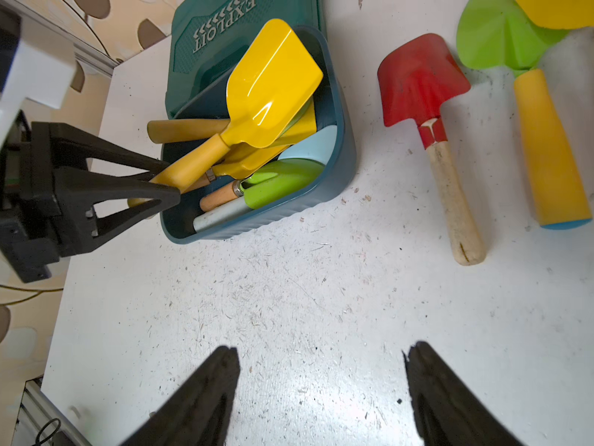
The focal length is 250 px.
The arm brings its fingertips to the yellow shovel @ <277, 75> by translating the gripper 1.4 inches left, 3.7 inches up and 7.3 inches forward.
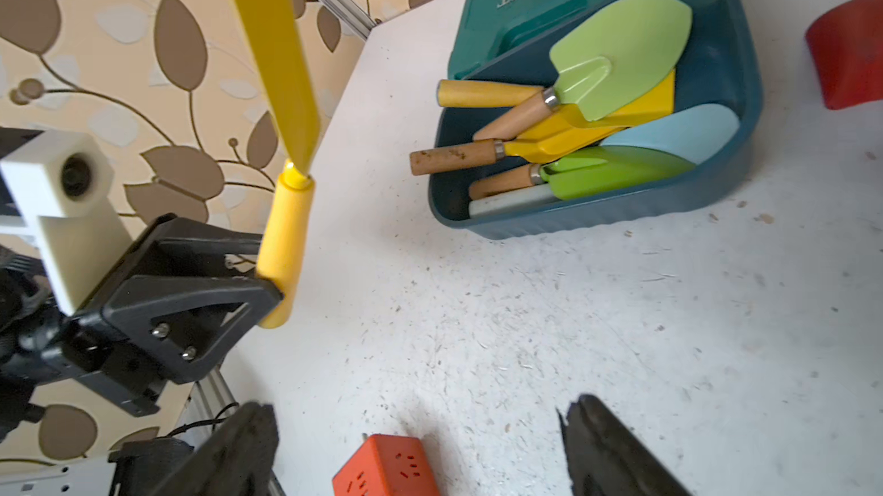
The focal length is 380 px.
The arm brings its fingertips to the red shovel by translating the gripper 9.9 inches right, 2.9 inches up and 6.7 inches forward.
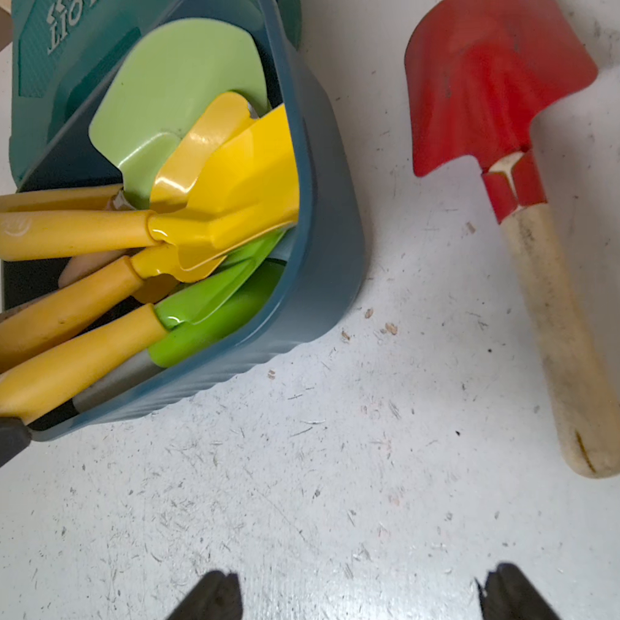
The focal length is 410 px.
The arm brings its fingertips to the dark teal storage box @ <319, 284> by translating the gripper 0.6 inches left, 1.5 inches up and 3.9 inches forward.
